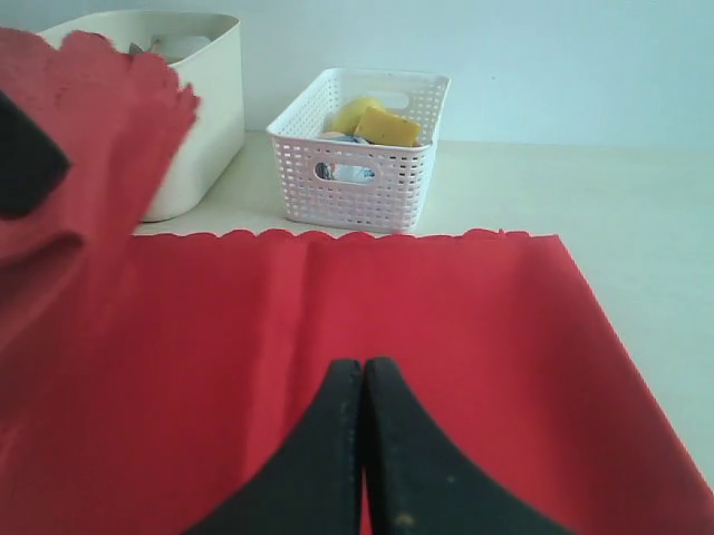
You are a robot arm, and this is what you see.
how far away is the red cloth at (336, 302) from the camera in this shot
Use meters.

Roughly 0.411 m from the viewpoint.

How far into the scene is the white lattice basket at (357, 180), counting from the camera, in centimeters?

That's 48.3 cm.

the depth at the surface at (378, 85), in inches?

Approximately 25.1 in.

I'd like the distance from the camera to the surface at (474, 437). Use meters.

I'd say 0.316 m.

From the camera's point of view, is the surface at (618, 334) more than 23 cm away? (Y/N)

Y.

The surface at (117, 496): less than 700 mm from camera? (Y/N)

Y.

